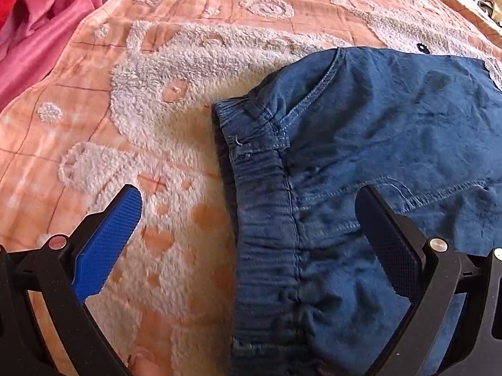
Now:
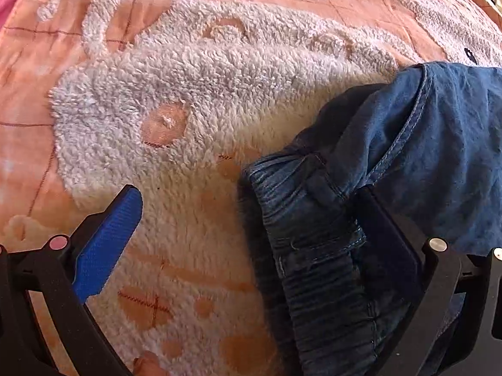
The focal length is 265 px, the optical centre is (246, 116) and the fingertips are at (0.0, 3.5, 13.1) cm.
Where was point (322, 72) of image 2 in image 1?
[268, 60]
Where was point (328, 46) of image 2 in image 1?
[276, 46]
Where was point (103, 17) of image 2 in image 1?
[139, 36]
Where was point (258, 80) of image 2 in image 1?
[227, 65]
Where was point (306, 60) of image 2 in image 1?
[257, 53]
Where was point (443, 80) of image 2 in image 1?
[358, 56]
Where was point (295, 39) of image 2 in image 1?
[254, 44]
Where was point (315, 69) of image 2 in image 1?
[263, 58]
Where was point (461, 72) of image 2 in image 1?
[390, 55]
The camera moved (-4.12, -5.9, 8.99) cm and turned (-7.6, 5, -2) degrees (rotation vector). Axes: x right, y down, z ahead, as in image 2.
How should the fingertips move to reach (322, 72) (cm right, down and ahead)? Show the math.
Same point in image 1: (268, 60)
Lens distortion: small
With the camera's turn undone = (268, 60) rotated by (7.6, -5, 2) degrees = (248, 23)
Disparity in x = 248 - 322 = -74 px
Pixels from centre = 248 - 246 = 2 px
Depth = (focal length * move right - pixels from centre * move ahead) / disparity = (265 * (-4.12) - 2 * 8.99) / (-74) = (-1091.8 - 17.98) / (-74) = -1109.78 / (-74) = 15.0 cm
Right of the camera: about 4.5 cm
Down from the camera: about -2.6 cm
Offset = (right, down, depth) - fingertips = (4.5, -2.6, 15.0) - (0.0, 3.5, 13.1) = (4.5, -6.1, 1.9) cm
Between the fingers? no
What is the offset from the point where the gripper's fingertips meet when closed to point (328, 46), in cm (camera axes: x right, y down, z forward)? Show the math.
Same point in image 1: (276, 46)
Lens distortion: small
With the camera's turn undone = (276, 46) rotated by (7.6, -5, 2) degrees = (257, 8)
Disparity in x = 257 - 328 = -71 px
Pixels from centre = 257 - 246 = 11 px
Depth = (focal length * move right - pixels from centre * move ahead) / disparity = (265 * (-4.12) - 11 * 8.99) / (-71) = (-1091.8 - 98.89) / (-71) = -1190.69 / (-71) = 16.8 cm
Right of the camera: about 5.6 cm
Down from the camera: about -4.8 cm
Offset = (right, down, depth) - fingertips = (5.6, -4.8, 16.8) - (0.0, 3.5, 13.1) = (5.6, -8.3, 3.7) cm
Between the fingers? no
